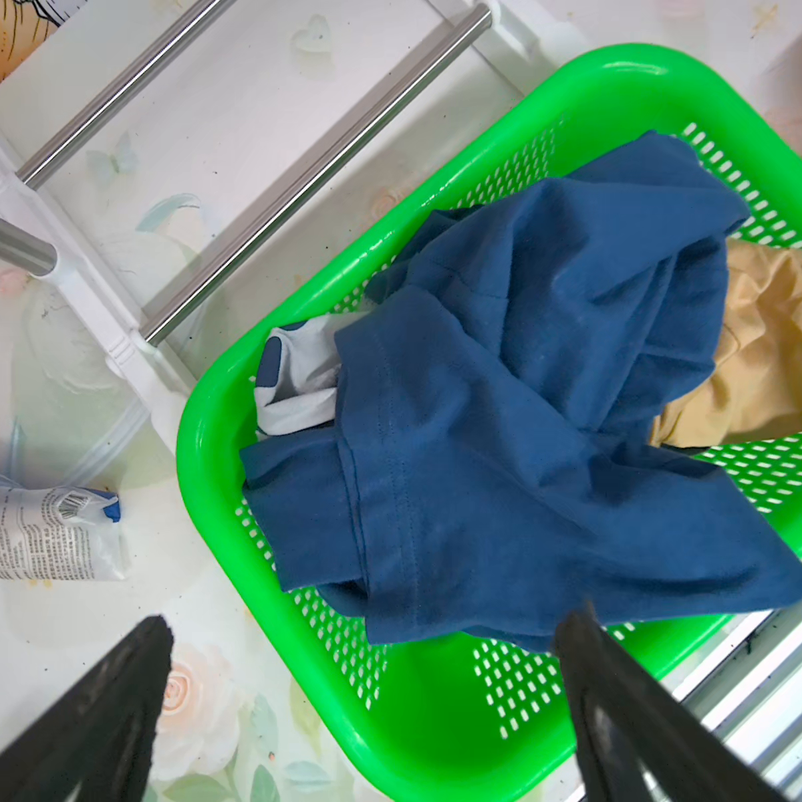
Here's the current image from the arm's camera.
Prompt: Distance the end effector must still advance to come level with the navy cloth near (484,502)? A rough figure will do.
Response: 4 in

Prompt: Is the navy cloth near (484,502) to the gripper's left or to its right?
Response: Right

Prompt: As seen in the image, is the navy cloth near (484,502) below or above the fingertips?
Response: Above

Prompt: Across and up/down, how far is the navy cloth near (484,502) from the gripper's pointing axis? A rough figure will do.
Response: Right 2 in, then down 2 in

